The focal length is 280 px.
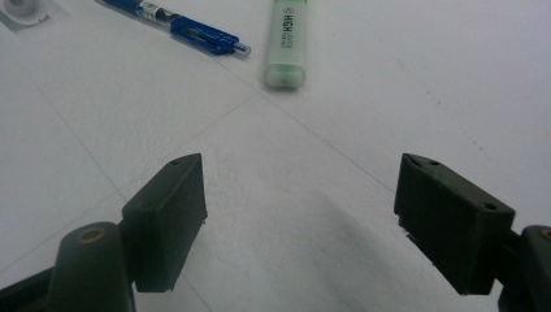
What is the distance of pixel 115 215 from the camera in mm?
129

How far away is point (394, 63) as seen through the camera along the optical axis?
18.6cm

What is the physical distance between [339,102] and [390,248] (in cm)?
8.6

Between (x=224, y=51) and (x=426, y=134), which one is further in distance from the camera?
(x=224, y=51)

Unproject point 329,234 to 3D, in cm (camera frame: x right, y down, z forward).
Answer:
(2.5, 3.5, 12.5)

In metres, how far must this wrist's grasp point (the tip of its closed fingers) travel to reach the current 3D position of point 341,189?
0.035

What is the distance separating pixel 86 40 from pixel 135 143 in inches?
4.13

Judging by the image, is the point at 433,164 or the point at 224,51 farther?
the point at 224,51

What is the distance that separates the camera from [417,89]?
0.570 ft

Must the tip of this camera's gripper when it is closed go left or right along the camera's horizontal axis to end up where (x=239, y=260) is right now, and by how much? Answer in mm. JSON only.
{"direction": "left", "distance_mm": 24}

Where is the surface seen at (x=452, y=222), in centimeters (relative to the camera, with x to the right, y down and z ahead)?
(4.6, 1.7, 7.3)

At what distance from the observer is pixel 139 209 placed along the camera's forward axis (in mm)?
65

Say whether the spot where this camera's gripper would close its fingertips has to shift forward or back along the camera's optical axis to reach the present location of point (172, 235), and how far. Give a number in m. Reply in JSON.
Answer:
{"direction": "back", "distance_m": 0.040}

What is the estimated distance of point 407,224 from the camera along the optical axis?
0.092 m

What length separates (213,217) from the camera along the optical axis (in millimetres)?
129

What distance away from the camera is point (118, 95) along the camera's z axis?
6.62 inches

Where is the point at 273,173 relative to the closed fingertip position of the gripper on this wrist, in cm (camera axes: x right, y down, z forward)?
(-0.9, 0.0, 2.9)

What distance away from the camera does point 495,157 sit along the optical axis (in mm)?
148

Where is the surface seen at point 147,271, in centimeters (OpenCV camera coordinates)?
(-3.1, 2.8, 6.8)

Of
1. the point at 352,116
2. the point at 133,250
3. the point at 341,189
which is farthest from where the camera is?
the point at 352,116

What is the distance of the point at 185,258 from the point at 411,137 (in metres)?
0.131

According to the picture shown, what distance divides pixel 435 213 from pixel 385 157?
71 millimetres

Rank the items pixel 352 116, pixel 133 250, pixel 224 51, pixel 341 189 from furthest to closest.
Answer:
pixel 224 51 → pixel 352 116 → pixel 341 189 → pixel 133 250

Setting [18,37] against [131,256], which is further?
[18,37]

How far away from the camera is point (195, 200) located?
8.9 centimetres

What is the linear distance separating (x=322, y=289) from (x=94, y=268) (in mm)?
87

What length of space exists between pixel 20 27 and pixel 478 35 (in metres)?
0.332
